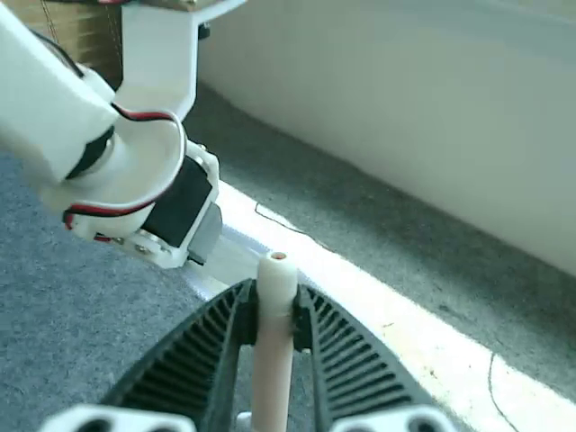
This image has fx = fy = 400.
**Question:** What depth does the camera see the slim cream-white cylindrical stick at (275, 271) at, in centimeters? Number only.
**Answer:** 11.9

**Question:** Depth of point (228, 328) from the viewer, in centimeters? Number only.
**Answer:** 10.4

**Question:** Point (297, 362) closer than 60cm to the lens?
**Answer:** Yes

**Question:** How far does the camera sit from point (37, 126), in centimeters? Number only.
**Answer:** 10.6

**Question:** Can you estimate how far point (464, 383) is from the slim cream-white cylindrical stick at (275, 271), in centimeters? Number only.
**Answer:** 31.1

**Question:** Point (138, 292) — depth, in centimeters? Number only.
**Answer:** 41.6

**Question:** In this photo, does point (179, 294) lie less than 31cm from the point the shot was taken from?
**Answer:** No

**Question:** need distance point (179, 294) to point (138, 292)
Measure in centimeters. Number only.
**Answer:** 4.2

